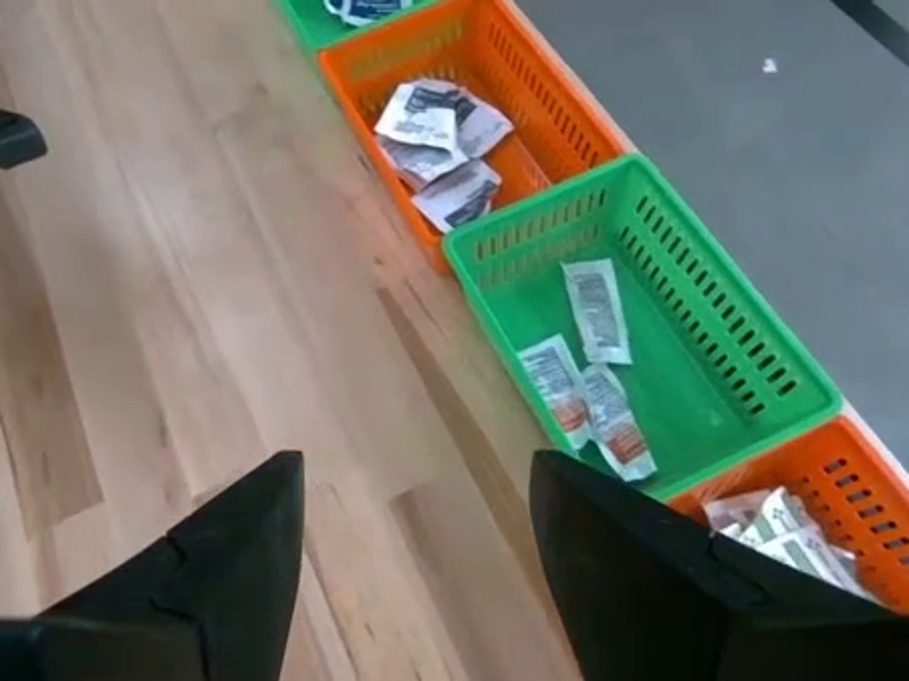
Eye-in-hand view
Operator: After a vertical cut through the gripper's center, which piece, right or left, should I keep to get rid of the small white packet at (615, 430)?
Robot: Left.
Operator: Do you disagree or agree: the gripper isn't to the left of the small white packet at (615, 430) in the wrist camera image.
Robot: Disagree.
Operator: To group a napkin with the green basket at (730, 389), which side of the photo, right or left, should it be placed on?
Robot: Right.
